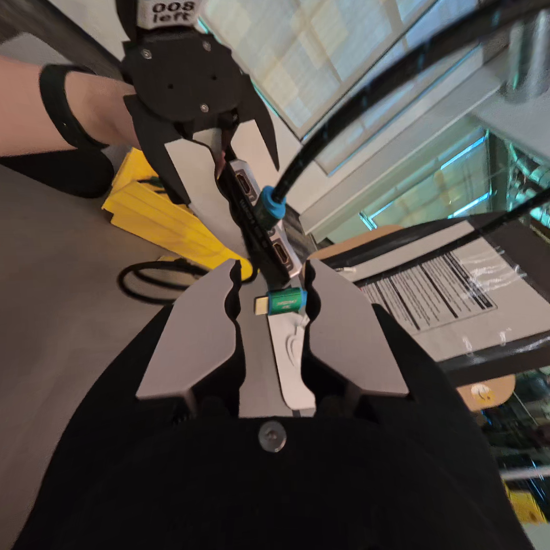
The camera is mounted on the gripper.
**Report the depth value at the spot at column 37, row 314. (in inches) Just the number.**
9.7

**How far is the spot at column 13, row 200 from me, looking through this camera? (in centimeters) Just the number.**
28.6

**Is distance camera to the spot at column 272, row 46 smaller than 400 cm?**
yes

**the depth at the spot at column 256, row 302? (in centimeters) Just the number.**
16.3

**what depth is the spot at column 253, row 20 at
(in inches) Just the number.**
81.0

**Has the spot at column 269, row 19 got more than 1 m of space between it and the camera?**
yes

